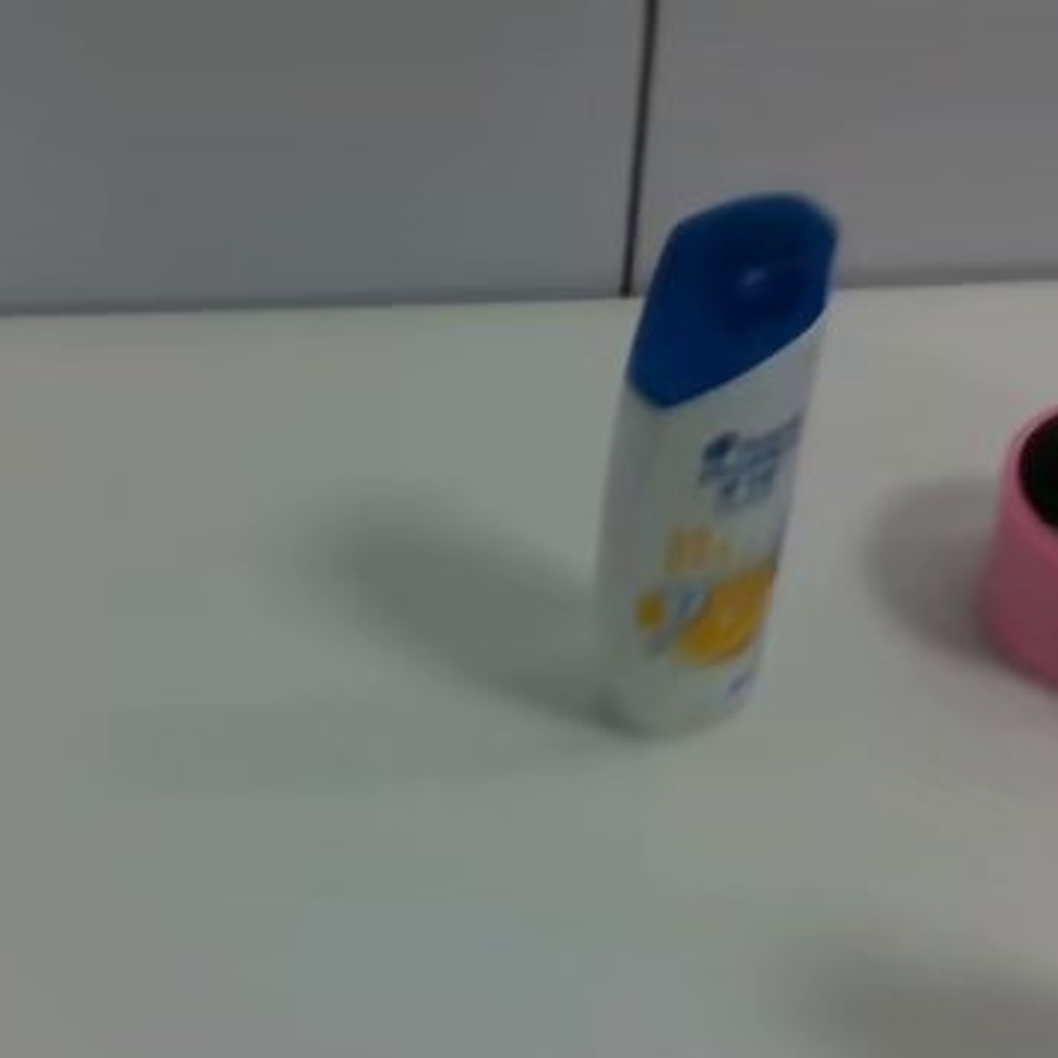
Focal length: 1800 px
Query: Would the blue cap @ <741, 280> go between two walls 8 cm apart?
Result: Yes
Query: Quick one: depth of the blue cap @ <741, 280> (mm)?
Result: 434 mm
